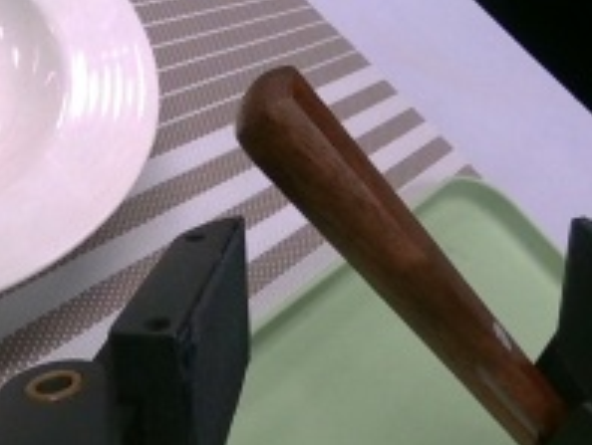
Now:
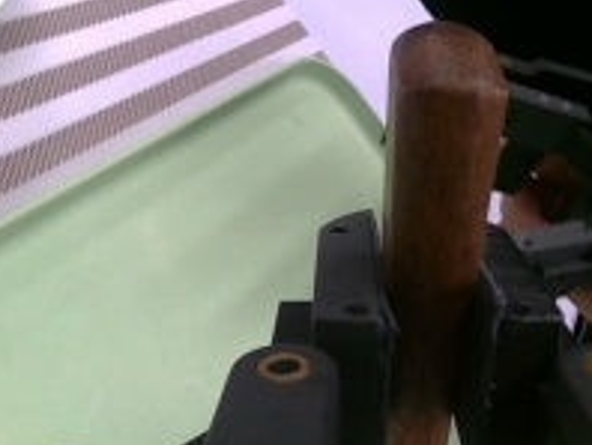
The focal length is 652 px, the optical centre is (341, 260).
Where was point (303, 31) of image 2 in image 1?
[447, 147]
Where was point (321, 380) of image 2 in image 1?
on the gripper
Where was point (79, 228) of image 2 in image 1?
hidden
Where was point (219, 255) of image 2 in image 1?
[376, 419]
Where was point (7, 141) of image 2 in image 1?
hidden
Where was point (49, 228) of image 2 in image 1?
hidden
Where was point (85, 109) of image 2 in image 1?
hidden
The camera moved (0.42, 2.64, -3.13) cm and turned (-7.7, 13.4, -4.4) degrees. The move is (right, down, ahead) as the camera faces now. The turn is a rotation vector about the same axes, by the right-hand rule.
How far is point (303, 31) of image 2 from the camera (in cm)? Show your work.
Match in image 1: (447, 147)
Lens distortion: small
With the camera's turn undone = (447, 147) rotated by (7.7, -13.4, 4.4) degrees = (306, 59)
Shift in y = 59 − 31 = 28 px
Pixels from centre = 59 − 260 = -201 px
Depth = (focal length × move down − pixels from centre × move ahead) / shift = (652 × 2.64 − (-201) × (-3.13)) / 28 = (1721.28 − 629.13) / 28 = 1092.15 / 28 = 39.0 cm
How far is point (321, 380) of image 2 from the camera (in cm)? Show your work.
Match in image 1: it moves with the camera, so can't triangulate
Depth ≈ 7.0 cm
